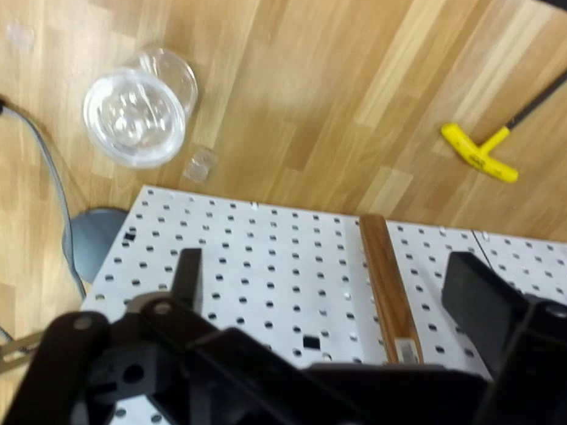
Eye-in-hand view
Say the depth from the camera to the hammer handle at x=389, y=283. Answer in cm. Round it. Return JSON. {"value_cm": 42}
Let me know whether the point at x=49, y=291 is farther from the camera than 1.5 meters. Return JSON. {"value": false}
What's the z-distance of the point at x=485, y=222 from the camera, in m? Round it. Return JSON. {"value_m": 0.58}
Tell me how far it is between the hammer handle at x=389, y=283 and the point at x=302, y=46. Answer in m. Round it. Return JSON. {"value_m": 0.25}
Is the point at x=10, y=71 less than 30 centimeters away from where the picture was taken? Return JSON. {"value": false}
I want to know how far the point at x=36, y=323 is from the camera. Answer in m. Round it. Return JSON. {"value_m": 0.70}
